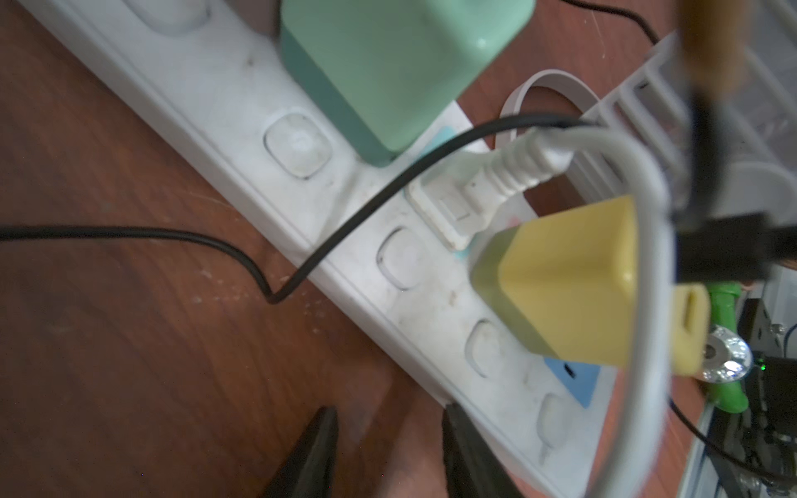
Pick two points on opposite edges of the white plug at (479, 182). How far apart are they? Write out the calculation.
True size ~ 4.0 cm
Edges: (427, 223), (549, 129)
Size in the image = sqrt((549 - 427)**2 + (223 - 129)**2) = 154 px
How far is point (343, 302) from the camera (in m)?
0.09
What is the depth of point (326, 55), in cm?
6.9
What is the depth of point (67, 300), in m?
0.07
